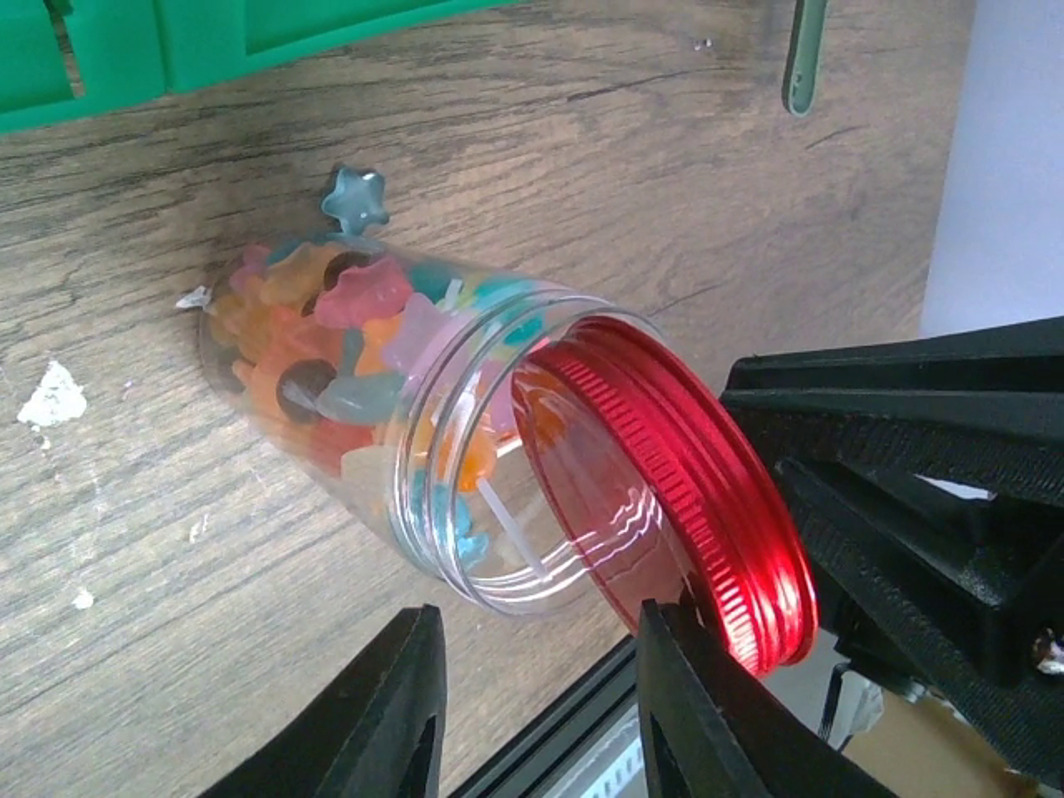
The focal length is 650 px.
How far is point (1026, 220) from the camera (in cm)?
54.4
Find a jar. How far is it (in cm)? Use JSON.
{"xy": [504, 423], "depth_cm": 11.3}
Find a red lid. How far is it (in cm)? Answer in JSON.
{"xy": [637, 456], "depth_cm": 8.9}
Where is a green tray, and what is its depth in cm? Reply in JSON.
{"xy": [142, 50], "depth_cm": 12.1}
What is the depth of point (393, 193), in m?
0.209
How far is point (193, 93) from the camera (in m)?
0.164
